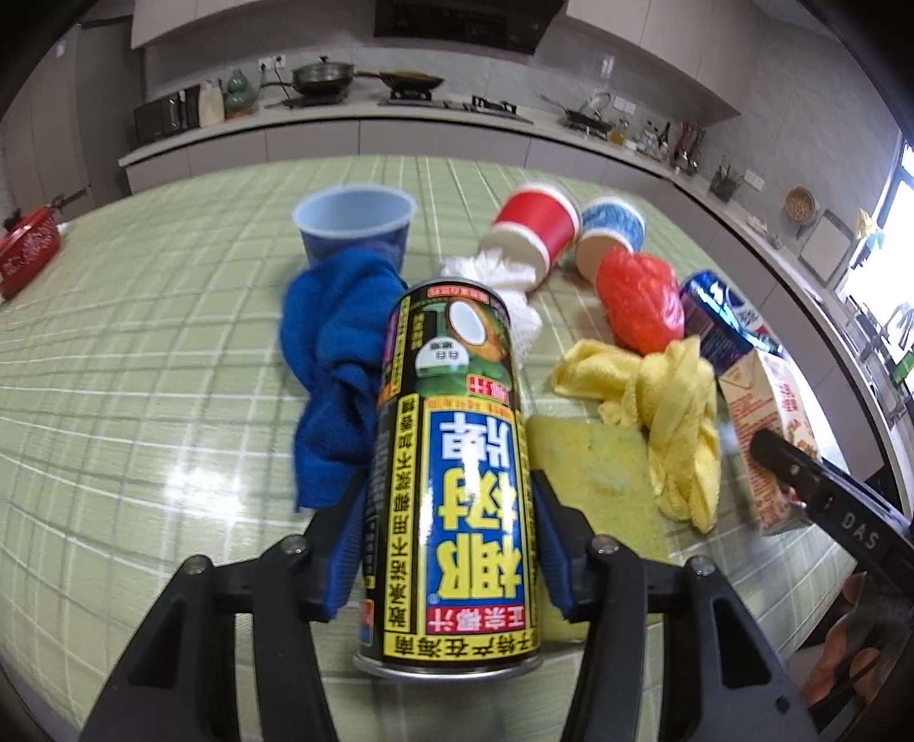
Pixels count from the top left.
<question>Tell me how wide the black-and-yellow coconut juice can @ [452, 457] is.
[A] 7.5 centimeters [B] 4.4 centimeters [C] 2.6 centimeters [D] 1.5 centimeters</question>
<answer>B</answer>
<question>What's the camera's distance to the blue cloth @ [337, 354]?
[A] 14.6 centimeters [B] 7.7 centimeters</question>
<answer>A</answer>
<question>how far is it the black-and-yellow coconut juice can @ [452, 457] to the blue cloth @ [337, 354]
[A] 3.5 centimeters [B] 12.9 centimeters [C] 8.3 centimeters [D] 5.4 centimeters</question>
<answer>C</answer>
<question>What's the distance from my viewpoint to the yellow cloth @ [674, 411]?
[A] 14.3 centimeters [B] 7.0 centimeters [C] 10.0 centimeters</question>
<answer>A</answer>
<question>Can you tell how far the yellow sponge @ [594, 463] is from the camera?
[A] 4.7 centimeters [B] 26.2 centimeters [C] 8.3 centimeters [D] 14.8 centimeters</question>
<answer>D</answer>
